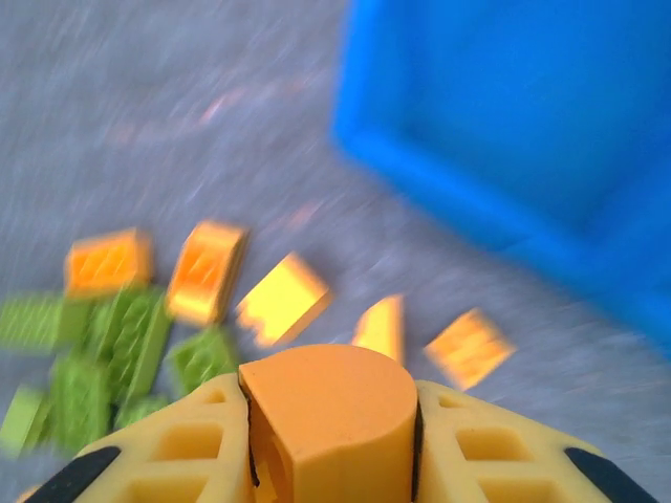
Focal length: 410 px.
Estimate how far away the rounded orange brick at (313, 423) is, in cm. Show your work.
Physical size: about 2.9 cm
Opposite edges: (250, 423), (414, 423)
Size in pixels = 414 - 250 = 164 px
Distance = focal length * physical size / size in pixels = 410 * 2.9 / 164 = 7.2 cm
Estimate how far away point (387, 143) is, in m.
0.214
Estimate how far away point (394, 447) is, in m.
0.065
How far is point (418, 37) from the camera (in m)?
0.224
